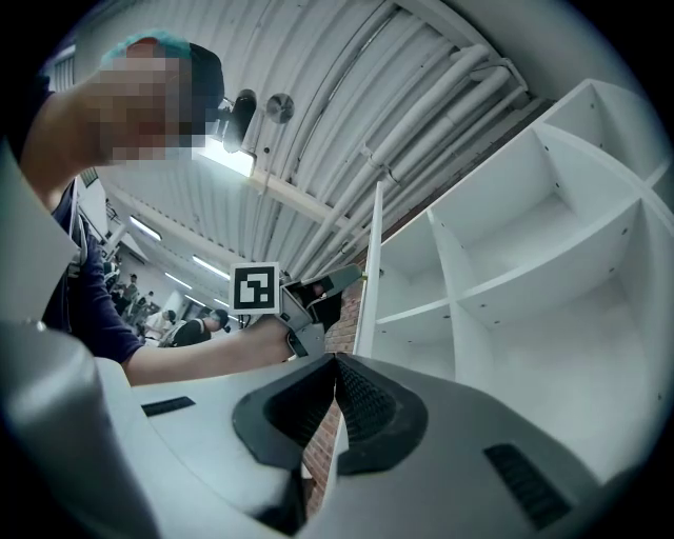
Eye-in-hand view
**Which one is more distant from the lens: point <304, 140> or point <324, 246>?**
point <324, 246>

**Estimate the distance from the camera to point <415, 303>.**
61.7 cm

**How far does point <454, 200> lie from the point of view of this shot?**
38.8 cm

